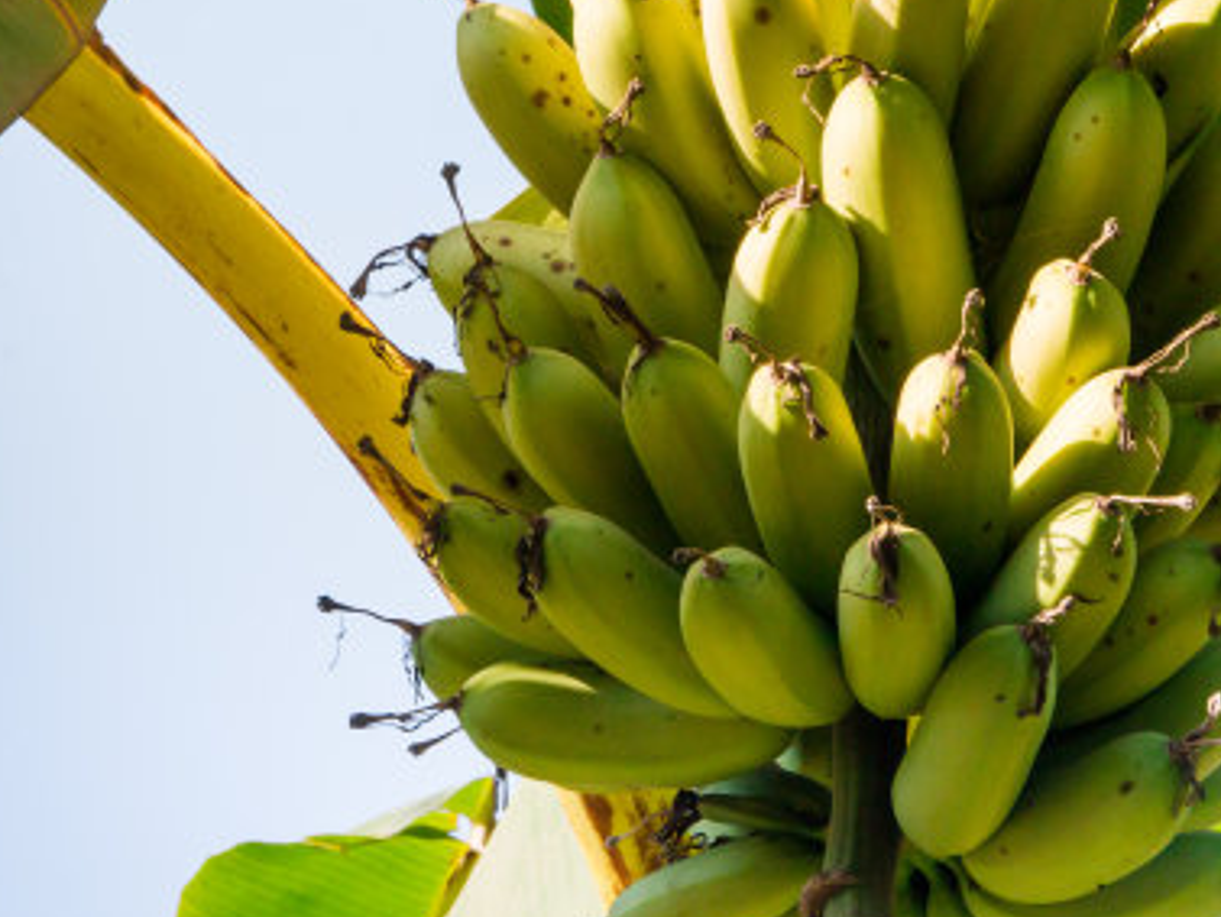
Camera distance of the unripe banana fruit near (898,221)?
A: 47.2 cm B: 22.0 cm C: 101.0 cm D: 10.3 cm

C

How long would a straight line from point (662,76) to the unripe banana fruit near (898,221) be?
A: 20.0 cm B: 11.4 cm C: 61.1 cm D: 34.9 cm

B

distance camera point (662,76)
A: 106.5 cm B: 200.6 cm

A

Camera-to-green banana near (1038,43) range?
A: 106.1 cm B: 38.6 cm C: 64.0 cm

A

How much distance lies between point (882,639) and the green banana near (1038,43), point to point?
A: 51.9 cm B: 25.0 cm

B

